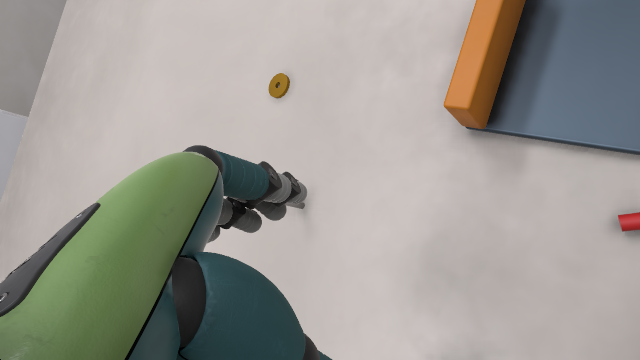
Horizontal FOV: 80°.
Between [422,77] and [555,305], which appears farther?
[422,77]

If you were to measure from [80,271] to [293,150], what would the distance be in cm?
40.5

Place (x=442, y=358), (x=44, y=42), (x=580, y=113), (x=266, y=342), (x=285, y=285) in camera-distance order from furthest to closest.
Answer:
(x=44, y=42) → (x=285, y=285) → (x=442, y=358) → (x=580, y=113) → (x=266, y=342)

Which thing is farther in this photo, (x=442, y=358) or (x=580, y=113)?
(x=442, y=358)

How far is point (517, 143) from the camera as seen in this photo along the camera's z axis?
0.327 m

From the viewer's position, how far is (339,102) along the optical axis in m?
0.451

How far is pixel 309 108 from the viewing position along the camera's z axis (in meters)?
0.477

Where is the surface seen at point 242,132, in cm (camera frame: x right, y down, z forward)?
(-11.0, -6.8, 54.4)

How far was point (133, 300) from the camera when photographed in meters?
0.078

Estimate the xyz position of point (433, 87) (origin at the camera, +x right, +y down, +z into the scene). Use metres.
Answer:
(0.114, -0.093, 0.384)

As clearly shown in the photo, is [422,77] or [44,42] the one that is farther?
[44,42]

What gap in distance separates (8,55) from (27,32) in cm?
20.4

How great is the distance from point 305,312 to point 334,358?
0.186 ft

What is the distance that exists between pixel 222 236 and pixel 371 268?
0.234m

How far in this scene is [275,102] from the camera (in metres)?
0.516

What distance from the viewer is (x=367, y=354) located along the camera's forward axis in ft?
1.211

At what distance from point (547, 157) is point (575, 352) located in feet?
0.483

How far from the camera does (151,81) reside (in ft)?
2.404

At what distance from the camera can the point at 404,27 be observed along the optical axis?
1.371ft

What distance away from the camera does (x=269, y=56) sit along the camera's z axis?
0.542 m

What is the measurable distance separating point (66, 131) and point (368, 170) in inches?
33.98

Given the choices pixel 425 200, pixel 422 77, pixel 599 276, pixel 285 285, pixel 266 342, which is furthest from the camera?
pixel 285 285

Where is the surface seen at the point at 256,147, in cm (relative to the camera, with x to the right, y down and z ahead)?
(-8.6, -4.4, 52.1)
